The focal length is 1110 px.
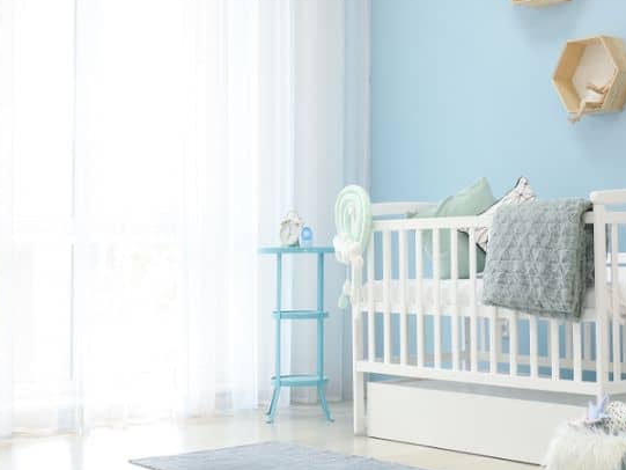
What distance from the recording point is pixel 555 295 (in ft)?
9.72

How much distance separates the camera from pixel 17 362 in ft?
12.3

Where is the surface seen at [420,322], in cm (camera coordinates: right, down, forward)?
(33, 27, 345)

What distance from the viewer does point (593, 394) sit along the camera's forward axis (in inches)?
116

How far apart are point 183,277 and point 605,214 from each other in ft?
5.55

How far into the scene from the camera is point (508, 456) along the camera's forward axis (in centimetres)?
313

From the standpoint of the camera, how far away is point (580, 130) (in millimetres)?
3824

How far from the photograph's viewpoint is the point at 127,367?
12.9 feet

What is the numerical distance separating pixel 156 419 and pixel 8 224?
882 mm

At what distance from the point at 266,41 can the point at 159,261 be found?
971mm

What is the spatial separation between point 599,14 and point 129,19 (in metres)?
1.66

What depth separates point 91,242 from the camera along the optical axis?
387 centimetres

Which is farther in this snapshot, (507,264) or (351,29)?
(351,29)

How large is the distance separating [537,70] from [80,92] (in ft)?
5.31

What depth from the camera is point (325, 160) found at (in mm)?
4537

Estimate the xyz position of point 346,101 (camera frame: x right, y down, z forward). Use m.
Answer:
(0.14, -0.56, 4.65)

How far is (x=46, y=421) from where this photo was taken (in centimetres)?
379

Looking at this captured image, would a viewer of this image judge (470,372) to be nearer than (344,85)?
Yes

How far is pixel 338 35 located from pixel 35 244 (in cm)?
154

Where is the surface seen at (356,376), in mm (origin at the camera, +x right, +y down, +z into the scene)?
(147, 471, 3719)

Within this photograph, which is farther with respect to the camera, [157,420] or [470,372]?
[157,420]
